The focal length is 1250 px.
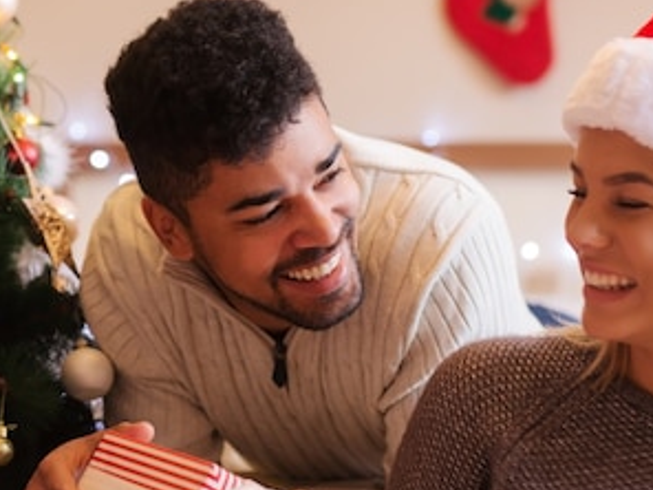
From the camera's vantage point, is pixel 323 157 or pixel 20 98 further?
pixel 20 98

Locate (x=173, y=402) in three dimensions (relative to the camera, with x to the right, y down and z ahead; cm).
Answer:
(-21, 21, 167)

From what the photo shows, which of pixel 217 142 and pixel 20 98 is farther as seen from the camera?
pixel 20 98

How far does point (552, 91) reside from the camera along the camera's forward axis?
271 cm

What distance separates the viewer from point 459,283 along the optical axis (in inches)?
59.5

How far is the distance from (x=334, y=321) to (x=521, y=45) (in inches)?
52.9

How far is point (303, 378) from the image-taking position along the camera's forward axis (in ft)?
5.23

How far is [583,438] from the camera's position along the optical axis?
1.15 m

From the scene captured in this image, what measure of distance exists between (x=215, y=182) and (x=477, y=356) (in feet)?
1.22

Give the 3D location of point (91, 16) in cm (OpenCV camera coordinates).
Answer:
(-52, -50, 274)

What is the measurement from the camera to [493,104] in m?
2.73

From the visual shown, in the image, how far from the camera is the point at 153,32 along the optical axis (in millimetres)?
1438

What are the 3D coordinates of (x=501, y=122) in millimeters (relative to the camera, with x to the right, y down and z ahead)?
(379, -265, 2742)

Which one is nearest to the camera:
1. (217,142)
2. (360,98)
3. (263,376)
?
(217,142)

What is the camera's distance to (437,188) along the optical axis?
5.17 feet

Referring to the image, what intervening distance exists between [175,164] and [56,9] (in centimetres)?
145

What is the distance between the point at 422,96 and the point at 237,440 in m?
1.22

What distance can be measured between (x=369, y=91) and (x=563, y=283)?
0.61 meters

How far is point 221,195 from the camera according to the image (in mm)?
1413

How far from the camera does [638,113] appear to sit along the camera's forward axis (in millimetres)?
1053

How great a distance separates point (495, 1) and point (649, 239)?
1.67 m

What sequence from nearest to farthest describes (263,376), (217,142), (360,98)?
(217,142), (263,376), (360,98)

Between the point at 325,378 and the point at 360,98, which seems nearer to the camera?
the point at 325,378
